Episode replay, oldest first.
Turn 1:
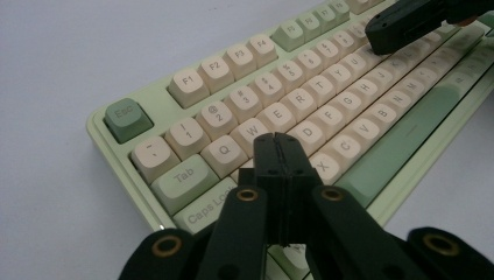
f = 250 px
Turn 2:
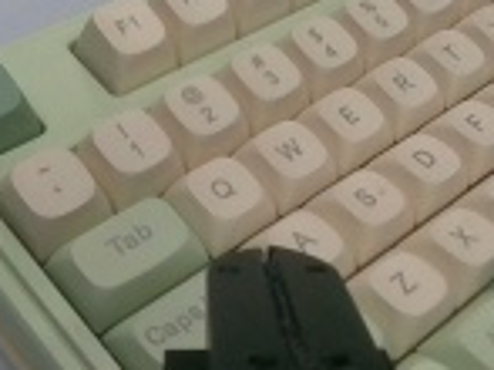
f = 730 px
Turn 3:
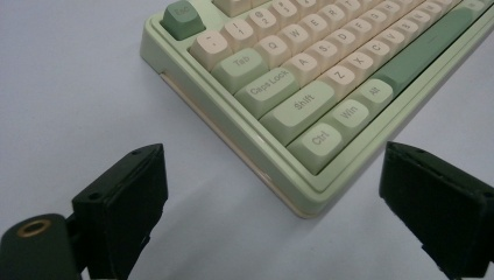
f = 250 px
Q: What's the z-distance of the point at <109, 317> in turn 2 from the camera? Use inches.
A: around 5.2 inches
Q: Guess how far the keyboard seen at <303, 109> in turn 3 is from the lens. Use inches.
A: around 4.8 inches
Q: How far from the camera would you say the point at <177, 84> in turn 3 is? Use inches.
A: around 6.0 inches
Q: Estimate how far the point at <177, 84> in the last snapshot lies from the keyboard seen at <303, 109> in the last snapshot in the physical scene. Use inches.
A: around 3.0 inches
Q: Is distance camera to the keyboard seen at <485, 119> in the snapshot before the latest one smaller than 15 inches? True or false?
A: true
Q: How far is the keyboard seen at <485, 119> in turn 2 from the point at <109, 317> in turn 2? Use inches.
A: around 3.9 inches
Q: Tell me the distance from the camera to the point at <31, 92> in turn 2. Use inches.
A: around 6.4 inches
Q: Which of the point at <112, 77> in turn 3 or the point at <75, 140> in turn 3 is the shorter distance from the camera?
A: the point at <75, 140> in turn 3
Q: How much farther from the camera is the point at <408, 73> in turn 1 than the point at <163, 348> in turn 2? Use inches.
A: 2.3 inches
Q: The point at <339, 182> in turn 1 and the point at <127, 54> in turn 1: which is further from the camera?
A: the point at <127, 54> in turn 1
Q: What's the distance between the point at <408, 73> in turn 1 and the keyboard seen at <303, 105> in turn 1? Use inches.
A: around 3.7 inches
